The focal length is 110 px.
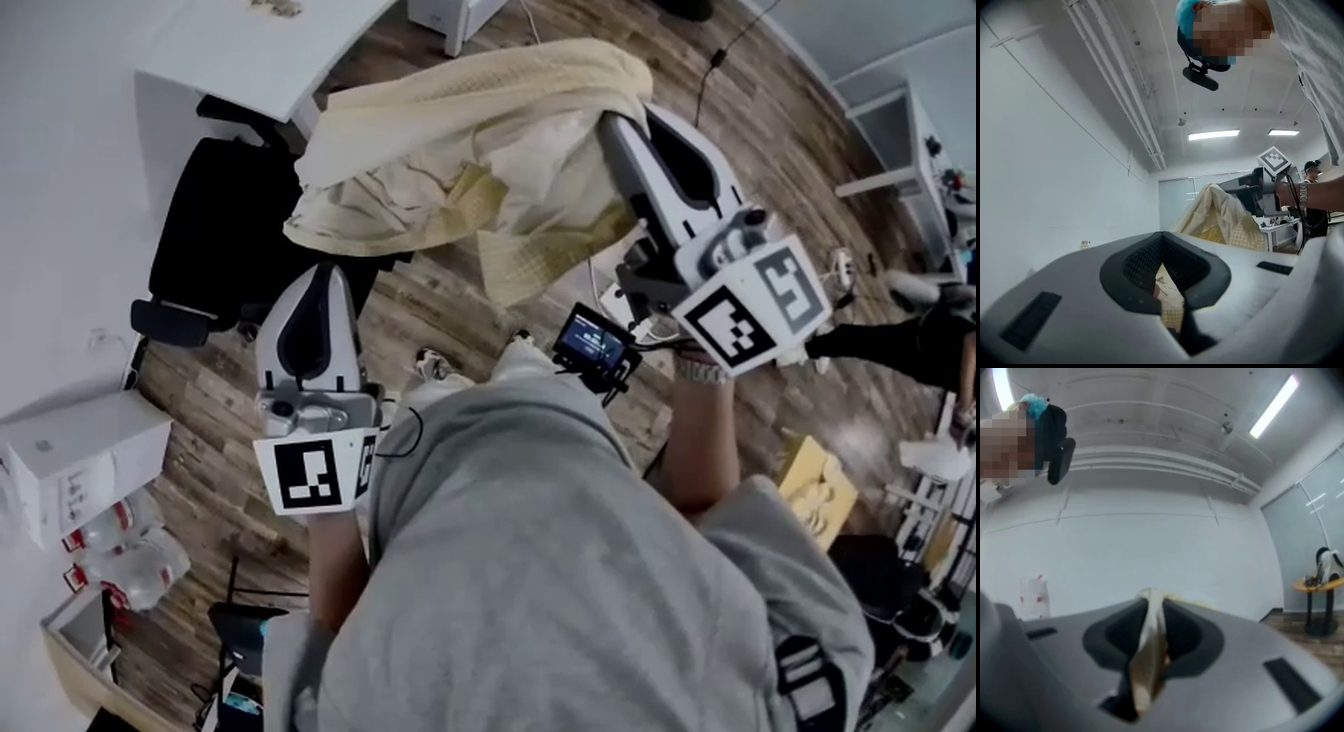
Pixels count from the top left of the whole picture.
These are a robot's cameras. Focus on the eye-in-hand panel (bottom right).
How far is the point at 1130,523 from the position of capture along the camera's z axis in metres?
1.34

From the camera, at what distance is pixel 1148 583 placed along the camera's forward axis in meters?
1.20

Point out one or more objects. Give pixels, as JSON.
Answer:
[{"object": "small round table", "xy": [1330, 585]}]

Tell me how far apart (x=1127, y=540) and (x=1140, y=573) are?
16.63 inches

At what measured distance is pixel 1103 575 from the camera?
1.09m

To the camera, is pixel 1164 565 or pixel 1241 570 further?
pixel 1241 570

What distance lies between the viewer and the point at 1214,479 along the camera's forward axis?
158.9 cm

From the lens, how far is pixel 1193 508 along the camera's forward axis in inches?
68.08

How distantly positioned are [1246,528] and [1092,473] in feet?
10.86

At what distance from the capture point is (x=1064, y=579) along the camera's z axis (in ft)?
3.10

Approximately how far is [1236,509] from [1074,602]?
128.85 inches

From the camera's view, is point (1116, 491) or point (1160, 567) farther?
point (1116, 491)

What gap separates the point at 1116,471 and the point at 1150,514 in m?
1.16

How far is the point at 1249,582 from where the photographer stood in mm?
1616

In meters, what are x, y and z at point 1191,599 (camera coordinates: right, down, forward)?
(0.378, 0.627, 1.278)

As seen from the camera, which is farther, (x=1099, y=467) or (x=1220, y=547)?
(x=1220, y=547)

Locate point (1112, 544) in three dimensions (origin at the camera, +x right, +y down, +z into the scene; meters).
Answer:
(-0.598, -0.071, 1.213)

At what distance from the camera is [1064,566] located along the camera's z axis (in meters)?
0.98
